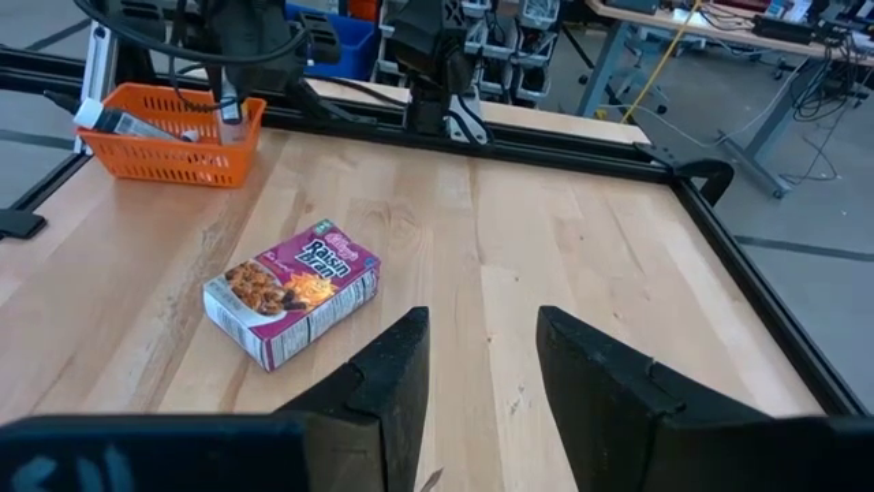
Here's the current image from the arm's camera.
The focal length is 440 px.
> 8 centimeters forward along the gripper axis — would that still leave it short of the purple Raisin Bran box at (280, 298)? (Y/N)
Y
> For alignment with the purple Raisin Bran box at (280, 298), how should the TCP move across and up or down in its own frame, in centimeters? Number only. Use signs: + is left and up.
(+13, -9)
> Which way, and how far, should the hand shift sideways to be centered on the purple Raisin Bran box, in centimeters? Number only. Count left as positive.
+13
